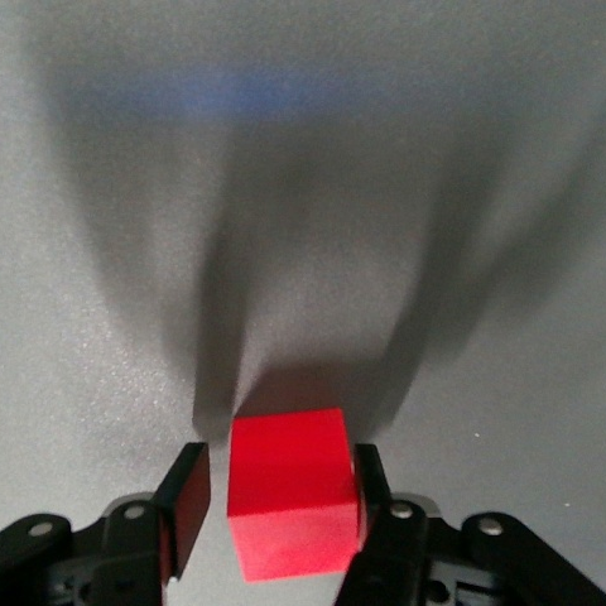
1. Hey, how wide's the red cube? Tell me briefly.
To grasp the red cube, the gripper must open about 3.4 centimetres.
